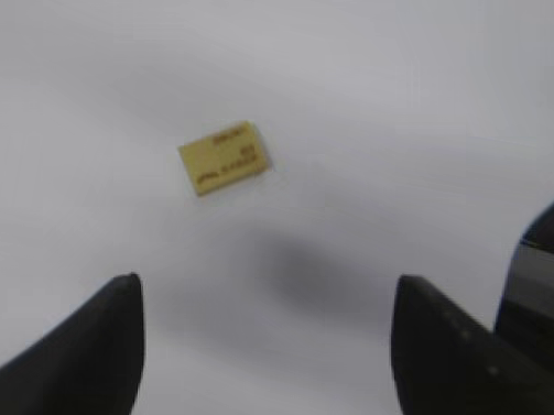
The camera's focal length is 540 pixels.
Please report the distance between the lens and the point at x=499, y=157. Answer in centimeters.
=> Approximately 23.5 cm.
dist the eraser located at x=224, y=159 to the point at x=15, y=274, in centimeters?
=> Somewhere around 9.4 cm.
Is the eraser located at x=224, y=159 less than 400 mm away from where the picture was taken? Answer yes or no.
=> yes
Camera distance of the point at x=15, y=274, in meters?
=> Looks like 0.213 m.
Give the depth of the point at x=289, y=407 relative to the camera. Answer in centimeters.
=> The camera is 21.9 cm from the point at x=289, y=407.
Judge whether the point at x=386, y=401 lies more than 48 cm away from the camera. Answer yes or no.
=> no
